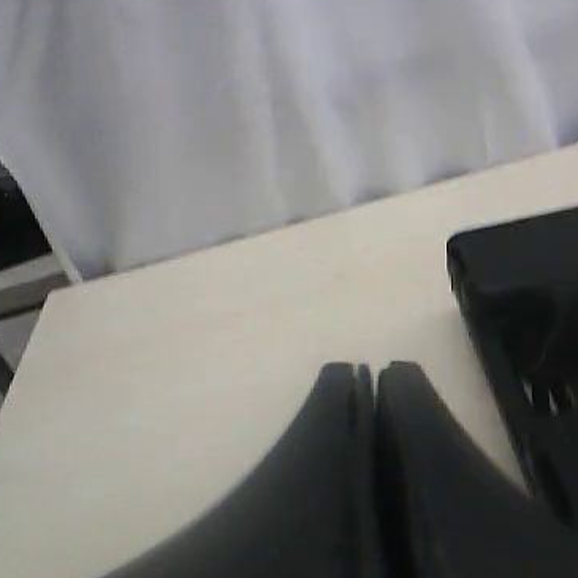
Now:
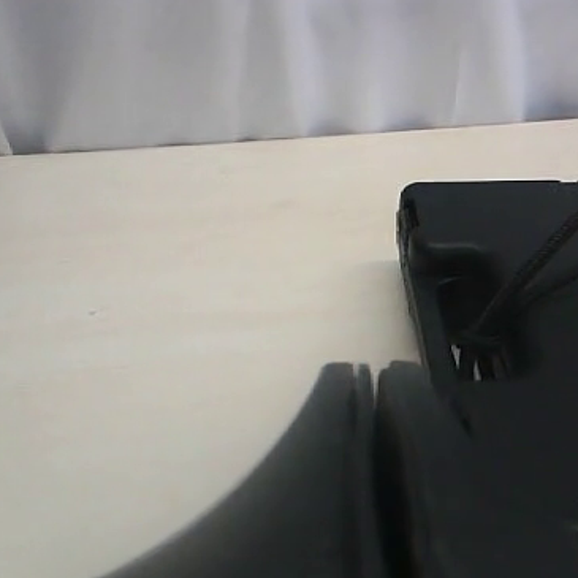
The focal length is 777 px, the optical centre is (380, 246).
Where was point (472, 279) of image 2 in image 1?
[531, 314]
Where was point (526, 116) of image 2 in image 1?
[560, 142]
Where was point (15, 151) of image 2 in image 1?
[85, 277]
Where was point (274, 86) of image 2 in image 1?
[310, 166]
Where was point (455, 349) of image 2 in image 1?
[526, 385]
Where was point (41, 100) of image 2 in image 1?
[100, 226]
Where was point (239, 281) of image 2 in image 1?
[309, 359]
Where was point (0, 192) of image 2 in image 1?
[77, 319]
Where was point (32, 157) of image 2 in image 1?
[102, 280]
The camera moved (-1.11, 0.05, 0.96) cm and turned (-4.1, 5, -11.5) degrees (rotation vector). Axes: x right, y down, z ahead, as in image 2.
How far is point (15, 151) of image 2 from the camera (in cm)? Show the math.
In image 1: (85, 277)
Lens distortion: small
Corrected for the turn = (85, 277) rotated by (4.1, -5, 11.5) degrees = (10, 153)
Disparity in x = 10 - 15 = -5 px, too small to triangulate
Depth ~ 66.9 cm
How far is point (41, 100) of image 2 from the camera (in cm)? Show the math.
In image 1: (100, 226)
Lens distortion: small
Corrected for the turn = (100, 226) rotated by (4.1, -5, 11.5) degrees = (35, 104)
Disparity in x = 35 - 41 = -6 px, too small to triangulate
Depth ~ 64.6 cm
